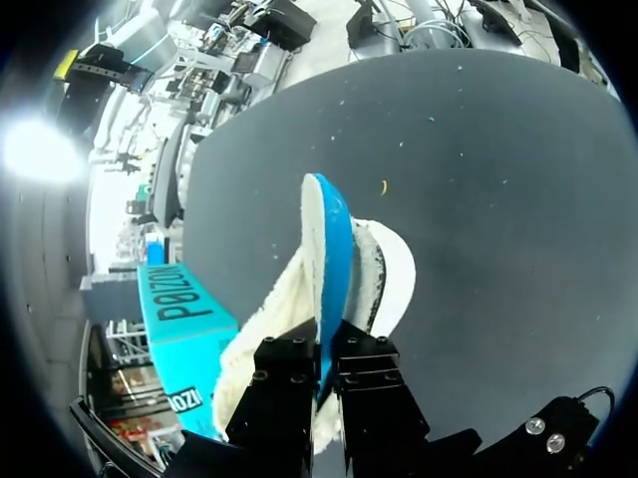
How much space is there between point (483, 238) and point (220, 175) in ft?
1.361

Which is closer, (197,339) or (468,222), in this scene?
(468,222)

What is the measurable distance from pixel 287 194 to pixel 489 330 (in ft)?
0.759

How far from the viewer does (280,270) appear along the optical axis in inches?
9.32

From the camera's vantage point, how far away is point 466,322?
0.384ft

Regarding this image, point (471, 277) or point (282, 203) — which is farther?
point (282, 203)

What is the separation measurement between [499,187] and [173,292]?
51.4 cm

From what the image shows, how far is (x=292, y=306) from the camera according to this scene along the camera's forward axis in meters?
0.129

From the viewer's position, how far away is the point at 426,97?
0.129 metres

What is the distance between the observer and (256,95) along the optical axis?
4.936ft

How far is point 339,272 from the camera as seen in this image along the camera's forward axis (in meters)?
0.091

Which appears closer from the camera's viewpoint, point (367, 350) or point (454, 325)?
point (367, 350)

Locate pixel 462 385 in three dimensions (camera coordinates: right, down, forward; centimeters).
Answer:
(10.8, 11.1, 11.1)

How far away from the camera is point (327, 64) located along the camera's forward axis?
1.109 meters

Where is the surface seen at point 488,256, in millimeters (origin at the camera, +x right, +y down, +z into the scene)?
(109, 8, 109)

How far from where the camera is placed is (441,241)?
0.132 meters

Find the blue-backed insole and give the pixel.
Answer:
(330,244)

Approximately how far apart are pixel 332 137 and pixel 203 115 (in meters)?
2.963
